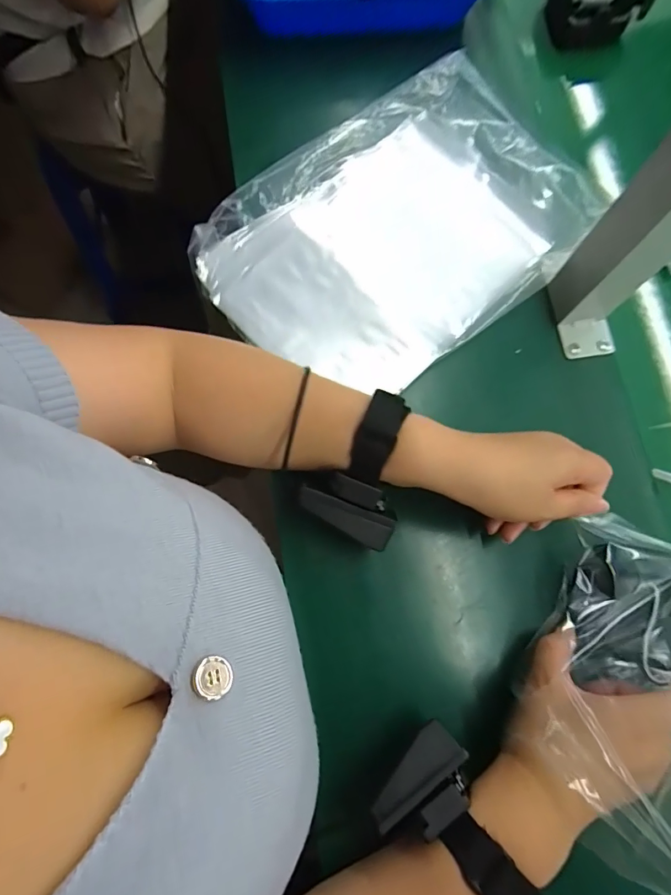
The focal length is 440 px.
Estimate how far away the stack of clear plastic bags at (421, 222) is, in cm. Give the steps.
Opposite edges: (250, 341), (533, 134)
Physical size: about 31.5 cm
Apparent size = sqrt((533 - 250)^2 + (341 - 134)^2) = 351 px
Distance from the camera = focal length * physical size / apparent size = 440 * 31.5 / 351 = 39.5 cm
